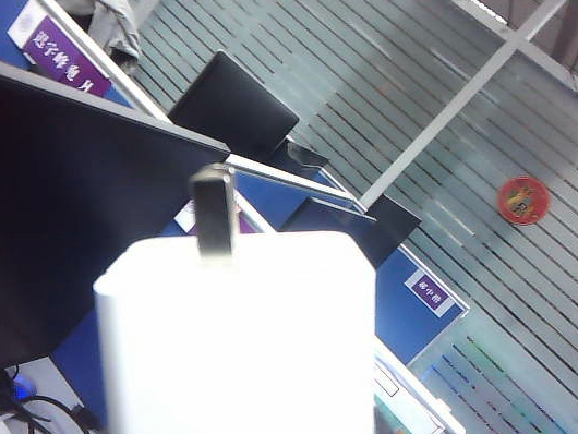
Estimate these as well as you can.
[INFO] depth at the surface at <546, 374>: 1.48 meters
[INFO] depth at the surface at <468, 430>: 1.55 meters
[INFO] depth at the surface at <576, 278>: 1.48 meters
